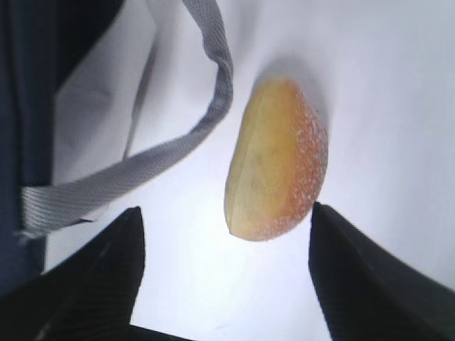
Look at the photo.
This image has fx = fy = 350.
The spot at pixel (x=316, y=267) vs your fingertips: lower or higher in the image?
lower
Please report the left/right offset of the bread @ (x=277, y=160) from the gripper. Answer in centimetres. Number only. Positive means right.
3
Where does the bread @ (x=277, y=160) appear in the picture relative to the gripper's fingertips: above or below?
above
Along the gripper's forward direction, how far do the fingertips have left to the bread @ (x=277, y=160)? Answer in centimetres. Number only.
9
